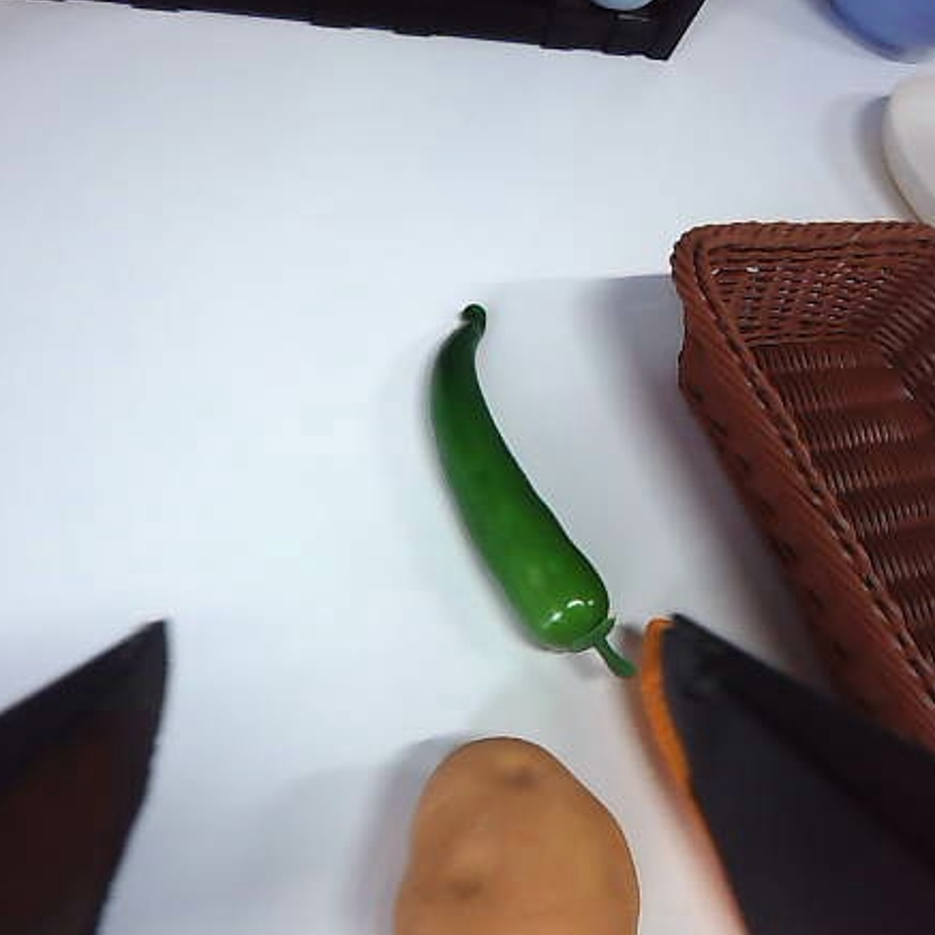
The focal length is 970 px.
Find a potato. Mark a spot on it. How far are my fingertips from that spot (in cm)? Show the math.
Where the fingertips would meet: at (417, 651), depth ~ 13.3 cm
Potato: at (518, 880), depth ~ 24.5 cm
Forward = object depth - fingertip depth = 24.5 - 13.3 = 11.2 cm
Right of the fingertips ~ 2.5 cm
Down from the fingertips ~ 8.0 cm
Distance = sqrt(forward**2 + right**2 + down**2) = sqrt(11.2**2 + 2.5**2 + 8.0**2) = 14.0 cm
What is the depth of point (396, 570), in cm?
36.4
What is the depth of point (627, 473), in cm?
42.5
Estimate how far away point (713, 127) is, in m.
0.601
